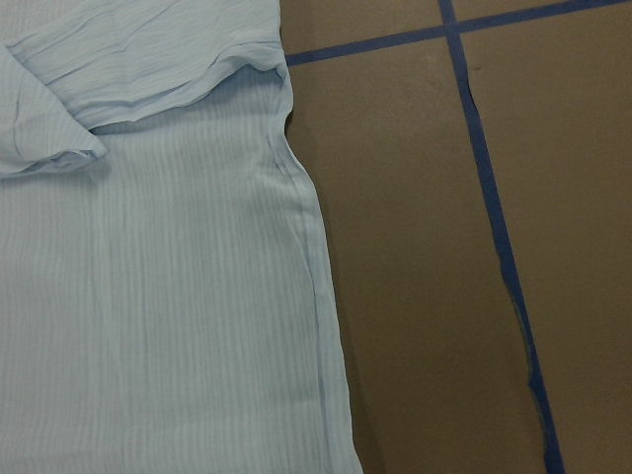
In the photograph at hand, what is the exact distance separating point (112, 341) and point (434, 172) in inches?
9.83

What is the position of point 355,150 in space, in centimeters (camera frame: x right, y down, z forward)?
(2.7, -6.1, 32.8)

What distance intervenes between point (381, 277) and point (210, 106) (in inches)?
7.27

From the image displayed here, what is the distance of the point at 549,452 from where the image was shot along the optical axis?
26.2cm

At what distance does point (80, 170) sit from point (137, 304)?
0.120 m

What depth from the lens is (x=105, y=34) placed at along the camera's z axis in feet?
1.265

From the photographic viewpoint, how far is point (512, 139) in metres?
0.315

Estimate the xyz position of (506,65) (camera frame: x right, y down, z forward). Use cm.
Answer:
(13.7, -12.3, 33.0)

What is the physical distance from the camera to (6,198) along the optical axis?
0.354 metres

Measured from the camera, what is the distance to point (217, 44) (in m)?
0.361

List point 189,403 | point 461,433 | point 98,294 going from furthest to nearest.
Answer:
point 98,294 → point 189,403 → point 461,433

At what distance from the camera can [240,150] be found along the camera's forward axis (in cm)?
33.6

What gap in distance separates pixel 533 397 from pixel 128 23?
414 millimetres

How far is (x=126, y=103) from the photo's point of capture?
1.178 ft

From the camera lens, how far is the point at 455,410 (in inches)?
10.79

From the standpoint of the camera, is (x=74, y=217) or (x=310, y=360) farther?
(x=74, y=217)

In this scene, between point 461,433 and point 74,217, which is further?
point 74,217

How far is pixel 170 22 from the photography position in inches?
14.96

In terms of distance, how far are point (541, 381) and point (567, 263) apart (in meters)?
0.076

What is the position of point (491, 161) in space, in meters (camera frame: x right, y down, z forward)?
(0.119, -0.051, 0.313)

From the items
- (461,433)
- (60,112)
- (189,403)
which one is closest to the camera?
(461,433)

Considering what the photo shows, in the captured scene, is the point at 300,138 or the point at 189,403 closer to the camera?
the point at 189,403

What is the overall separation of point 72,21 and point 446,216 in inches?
14.03
